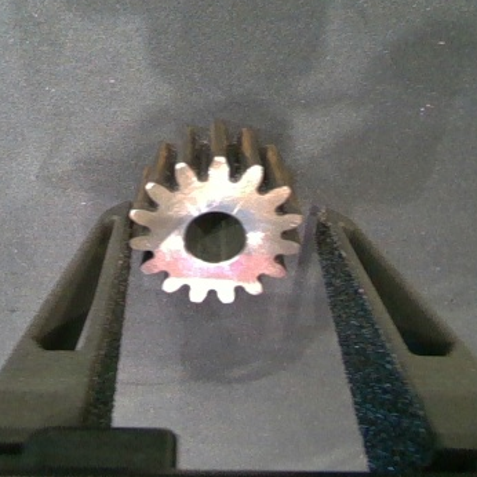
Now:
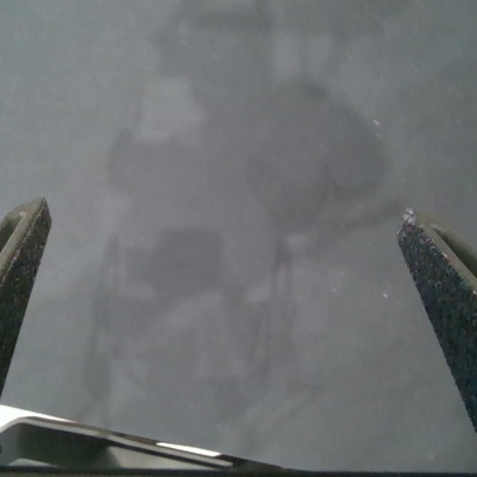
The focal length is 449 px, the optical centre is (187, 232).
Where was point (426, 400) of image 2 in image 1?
[344, 382]
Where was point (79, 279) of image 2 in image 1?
out of view
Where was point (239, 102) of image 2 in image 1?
out of view
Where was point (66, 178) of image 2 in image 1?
out of view
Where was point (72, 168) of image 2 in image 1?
out of view
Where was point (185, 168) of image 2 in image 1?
out of view
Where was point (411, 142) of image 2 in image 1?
out of view
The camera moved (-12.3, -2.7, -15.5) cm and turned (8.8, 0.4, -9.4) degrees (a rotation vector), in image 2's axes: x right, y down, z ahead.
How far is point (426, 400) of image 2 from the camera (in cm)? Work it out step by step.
In image 1: (344, 382)
Lens distortion: small
Corrected for the turn = (344, 382) rotated by (-8.8, -0.4, 9.4) degrees = (317, 489)
Disparity in x = 317 − 426 = -109 px
Pixels from centre = 317 − 187 = 130 px
Depth = (focal length × move right − pixels from centre × move ahead) / disparity = (449 × (-12.3) − 130 × (-15.5)) / (-109) = (-5522.7 − (-2015)) / (-109) = -3507.7 / (-109) = 32.2 cm
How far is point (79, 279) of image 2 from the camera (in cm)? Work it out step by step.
In image 1: out of view, so can't triangulate
Depth ≈ 30.2 cm
